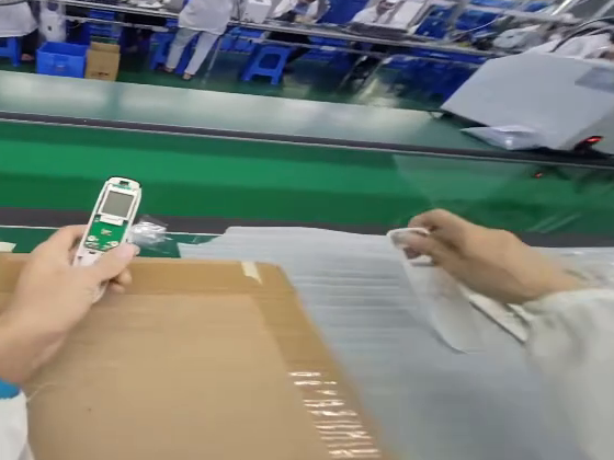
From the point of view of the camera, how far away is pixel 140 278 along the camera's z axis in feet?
1.149

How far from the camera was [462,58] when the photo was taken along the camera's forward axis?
712.5 cm

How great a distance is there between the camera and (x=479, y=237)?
0.442 m

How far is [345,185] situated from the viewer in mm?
1578

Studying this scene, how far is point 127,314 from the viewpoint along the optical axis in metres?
0.308

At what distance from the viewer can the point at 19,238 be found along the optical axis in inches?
11.99

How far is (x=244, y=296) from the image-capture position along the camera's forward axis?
0.400m
